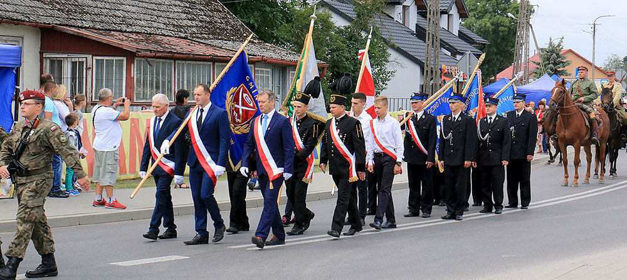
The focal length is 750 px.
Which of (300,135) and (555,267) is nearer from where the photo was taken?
(555,267)

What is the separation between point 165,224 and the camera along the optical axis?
9.57 metres

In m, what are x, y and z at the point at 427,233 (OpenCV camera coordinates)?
(1.55, 1.28, 10.22)

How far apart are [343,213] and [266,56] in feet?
46.6

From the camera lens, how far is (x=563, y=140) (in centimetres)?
1759

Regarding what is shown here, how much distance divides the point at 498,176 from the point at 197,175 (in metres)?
5.65

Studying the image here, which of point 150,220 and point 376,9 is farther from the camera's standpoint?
point 376,9

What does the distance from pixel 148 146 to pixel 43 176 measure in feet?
9.26

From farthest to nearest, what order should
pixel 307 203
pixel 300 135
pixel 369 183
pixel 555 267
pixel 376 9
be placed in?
pixel 376 9 > pixel 307 203 > pixel 369 183 > pixel 300 135 > pixel 555 267

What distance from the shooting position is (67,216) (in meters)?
10.9

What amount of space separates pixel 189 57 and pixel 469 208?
995 centimetres

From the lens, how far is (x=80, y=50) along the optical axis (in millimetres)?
19453

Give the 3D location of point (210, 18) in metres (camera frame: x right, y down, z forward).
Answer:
(-3.57, -4.20, 25.92)

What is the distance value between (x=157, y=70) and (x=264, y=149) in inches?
471

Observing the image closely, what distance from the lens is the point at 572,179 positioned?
712 inches

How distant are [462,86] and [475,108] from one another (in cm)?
1197

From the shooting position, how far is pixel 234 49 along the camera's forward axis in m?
22.6

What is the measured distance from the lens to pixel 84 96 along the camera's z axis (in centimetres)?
1366

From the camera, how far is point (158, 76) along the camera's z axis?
20.3m

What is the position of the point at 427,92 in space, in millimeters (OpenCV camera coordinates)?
(4020, -1672, 26453)

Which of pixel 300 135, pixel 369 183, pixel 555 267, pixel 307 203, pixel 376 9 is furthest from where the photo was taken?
pixel 376 9

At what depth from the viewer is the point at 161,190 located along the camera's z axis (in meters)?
9.38
